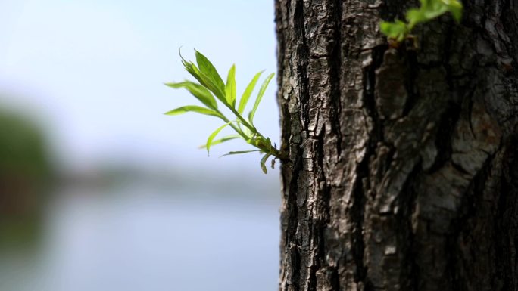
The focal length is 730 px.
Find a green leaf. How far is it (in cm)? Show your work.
Location: (193, 109)
Edges: (166, 112), (220, 115)
Apparent size = sqrt((220 - 166)^2 + (115 - 112)^2) = 54 px
True size: about 3.0 cm
Distance from the camera = focal length * true size / apparent size = 730 * 3.0 / 54 = 40.6 cm
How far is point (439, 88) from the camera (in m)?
0.34
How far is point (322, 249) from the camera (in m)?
0.36
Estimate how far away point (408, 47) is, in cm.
34.1
